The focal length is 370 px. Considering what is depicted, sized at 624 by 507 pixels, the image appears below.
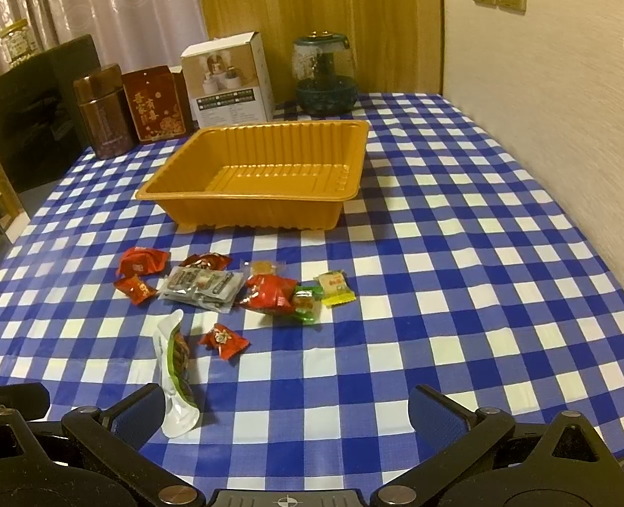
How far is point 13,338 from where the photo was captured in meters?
0.347

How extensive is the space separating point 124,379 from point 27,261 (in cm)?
33.7

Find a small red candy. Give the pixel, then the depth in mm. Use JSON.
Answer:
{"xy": [223, 340], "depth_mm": 312}

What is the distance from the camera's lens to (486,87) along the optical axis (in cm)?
60.3

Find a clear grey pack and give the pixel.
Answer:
(200,288)

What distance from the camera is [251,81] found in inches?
24.89

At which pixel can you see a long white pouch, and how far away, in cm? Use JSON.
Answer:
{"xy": [175, 377], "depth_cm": 27.0}

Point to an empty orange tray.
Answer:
(353, 152)

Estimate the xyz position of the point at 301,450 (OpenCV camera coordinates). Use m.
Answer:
(-0.007, 0.143, 0.246)

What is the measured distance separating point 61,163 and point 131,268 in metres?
0.762

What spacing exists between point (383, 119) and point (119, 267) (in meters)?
0.550

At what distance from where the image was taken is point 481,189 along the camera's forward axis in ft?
1.613

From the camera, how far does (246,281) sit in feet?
1.261

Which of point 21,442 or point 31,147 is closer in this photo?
point 21,442

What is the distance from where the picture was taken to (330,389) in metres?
0.285

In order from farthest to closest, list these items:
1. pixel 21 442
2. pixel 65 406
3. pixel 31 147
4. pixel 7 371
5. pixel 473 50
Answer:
1. pixel 31 147
2. pixel 473 50
3. pixel 7 371
4. pixel 65 406
5. pixel 21 442

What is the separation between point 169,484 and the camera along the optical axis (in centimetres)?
5.4

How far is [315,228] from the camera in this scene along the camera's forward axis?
0.443 metres

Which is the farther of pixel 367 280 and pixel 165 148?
pixel 165 148

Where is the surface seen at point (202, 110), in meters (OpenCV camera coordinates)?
(-0.206, -0.283, 0.670)

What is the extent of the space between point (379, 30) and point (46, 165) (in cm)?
96.7
